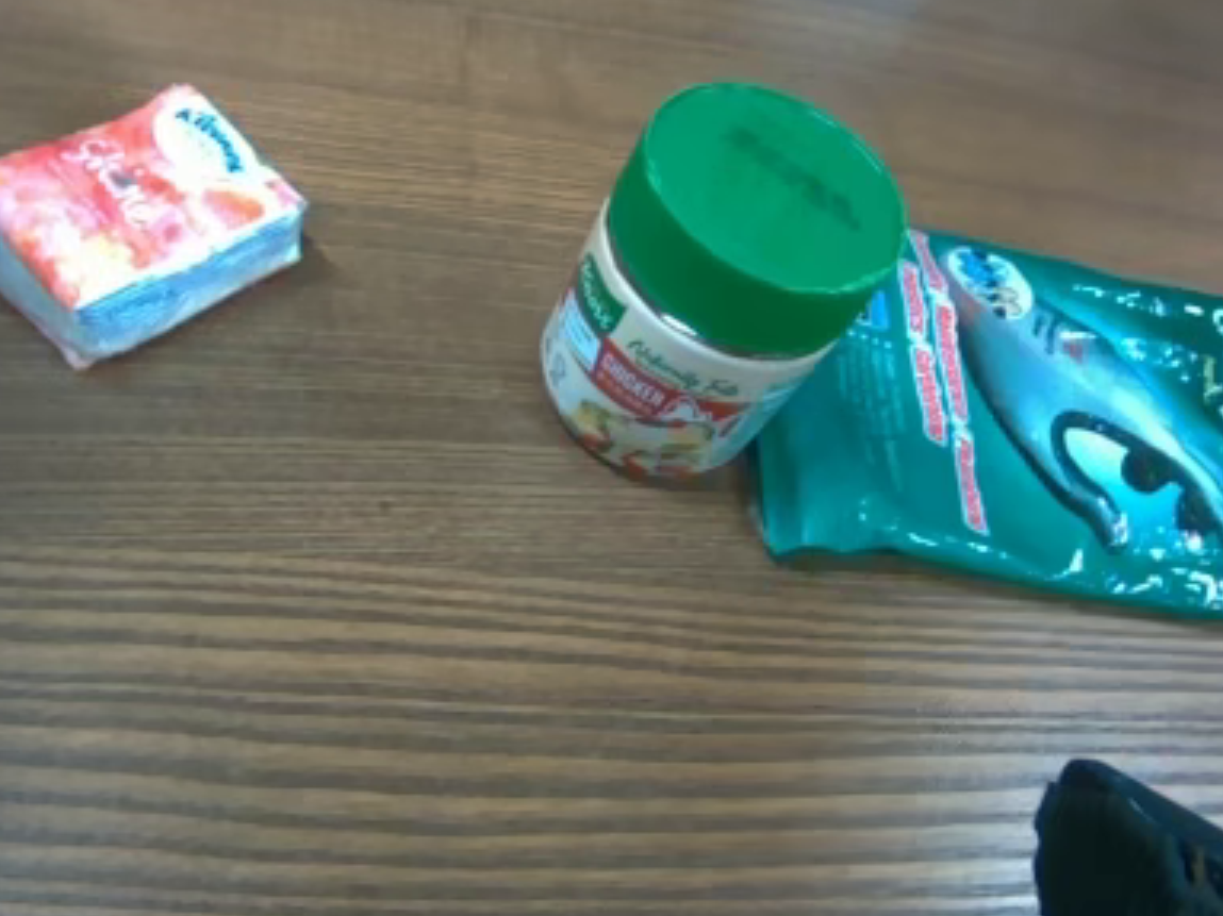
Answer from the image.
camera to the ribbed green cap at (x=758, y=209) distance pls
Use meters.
Close to 0.230 meters.
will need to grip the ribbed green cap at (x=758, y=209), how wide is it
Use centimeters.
Around 6.0 centimeters across.
